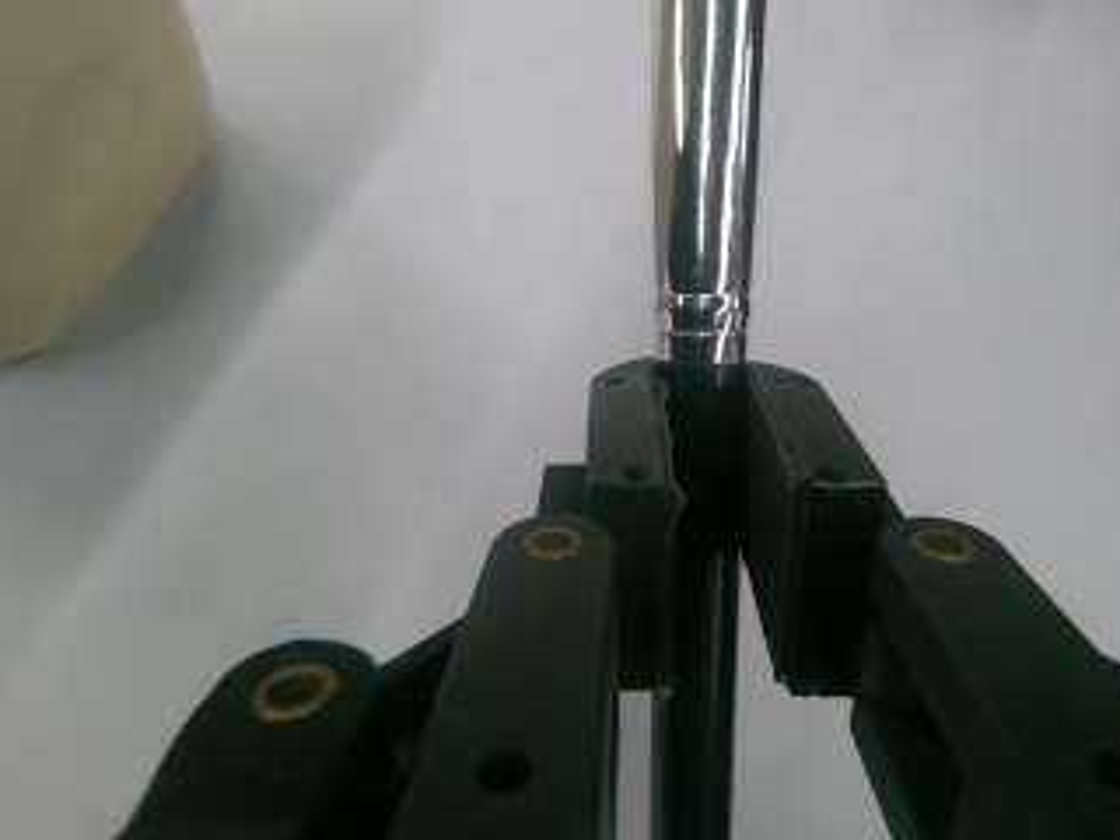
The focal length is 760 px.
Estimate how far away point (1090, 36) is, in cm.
26.2
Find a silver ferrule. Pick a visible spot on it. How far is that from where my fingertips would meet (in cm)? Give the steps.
Where the fingertips would meet: at (691, 433), depth ≈ 11.2 cm
Silver ferrule: at (708, 61), depth ≈ 8.0 cm
Ahead = object depth - fingertip depth = 8.0 - 11.2 = -3.2 cm
Right of the fingertips ≈ -0.1 cm
Down from the fingertips ≈ -4.0 cm
Distance = √(ahead² + right² + down²) = √((-3.2)² + (-0.1)² + (-4.0)²) = 5.1 cm
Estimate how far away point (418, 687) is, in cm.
6.6
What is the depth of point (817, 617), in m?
0.075
